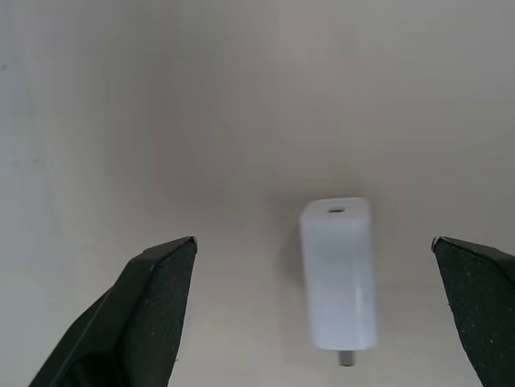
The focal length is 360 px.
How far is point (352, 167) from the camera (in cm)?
13.0
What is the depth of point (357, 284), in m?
0.12
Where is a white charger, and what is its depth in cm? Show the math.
Position in the image: (337, 272)
Edge pixels: (304, 283), (372, 280)
Apparent size = √((372 - 304)² + (283 - 280)²) = 68 px
Physical size ≈ 2.2 cm
Distance = focal length · physical size / apparent size = 360 · 2.2 / 68 = 11.6 cm
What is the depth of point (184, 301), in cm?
9.3
